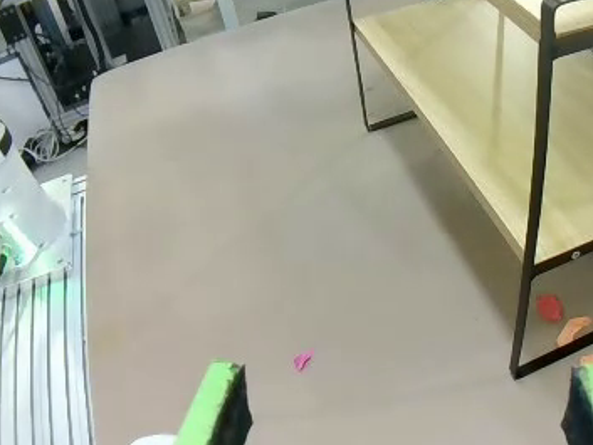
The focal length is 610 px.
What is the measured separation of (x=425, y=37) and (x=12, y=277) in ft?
2.424

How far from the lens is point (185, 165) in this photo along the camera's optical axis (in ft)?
2.682

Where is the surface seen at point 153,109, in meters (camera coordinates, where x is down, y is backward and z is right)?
(-0.175, -0.932, -0.228)

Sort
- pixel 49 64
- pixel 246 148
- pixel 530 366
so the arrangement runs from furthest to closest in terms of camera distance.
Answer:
1. pixel 49 64
2. pixel 246 148
3. pixel 530 366

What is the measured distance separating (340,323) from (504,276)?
0.570 feet

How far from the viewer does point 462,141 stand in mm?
499

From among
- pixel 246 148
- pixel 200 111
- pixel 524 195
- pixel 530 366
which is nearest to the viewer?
pixel 524 195

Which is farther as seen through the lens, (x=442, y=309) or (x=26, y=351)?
(x=26, y=351)

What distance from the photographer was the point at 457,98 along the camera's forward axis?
54.3cm

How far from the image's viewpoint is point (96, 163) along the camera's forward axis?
86.7 centimetres

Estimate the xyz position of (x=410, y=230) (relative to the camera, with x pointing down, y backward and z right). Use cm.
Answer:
(1.0, -65.9, 12.5)

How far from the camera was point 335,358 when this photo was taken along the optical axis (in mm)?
571

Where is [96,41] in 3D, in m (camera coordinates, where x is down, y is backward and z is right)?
(-0.712, -2.271, -0.815)

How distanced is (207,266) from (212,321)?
0.077 metres

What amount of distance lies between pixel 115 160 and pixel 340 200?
36.0cm

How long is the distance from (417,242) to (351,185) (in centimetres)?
12.2

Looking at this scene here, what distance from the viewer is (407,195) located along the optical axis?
2.277 feet

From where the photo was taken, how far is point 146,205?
77.9 cm

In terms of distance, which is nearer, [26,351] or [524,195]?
[524,195]

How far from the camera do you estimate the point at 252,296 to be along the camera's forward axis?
643 millimetres

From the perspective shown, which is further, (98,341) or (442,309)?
(98,341)

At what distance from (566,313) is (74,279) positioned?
712 millimetres

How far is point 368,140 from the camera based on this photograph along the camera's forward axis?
2.546 ft
